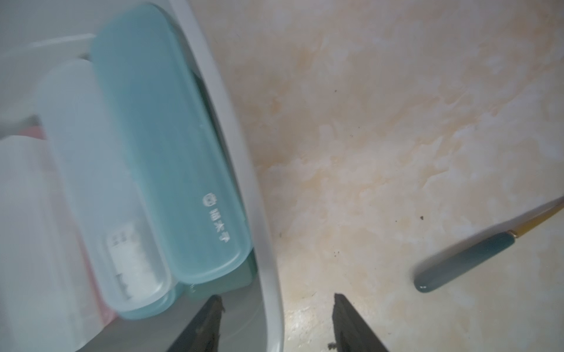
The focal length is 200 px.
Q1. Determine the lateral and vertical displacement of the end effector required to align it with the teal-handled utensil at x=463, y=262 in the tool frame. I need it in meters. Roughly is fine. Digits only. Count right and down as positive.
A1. [0.16, 0.05]

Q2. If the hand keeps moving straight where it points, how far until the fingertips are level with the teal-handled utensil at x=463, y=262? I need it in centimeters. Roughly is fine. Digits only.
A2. 7

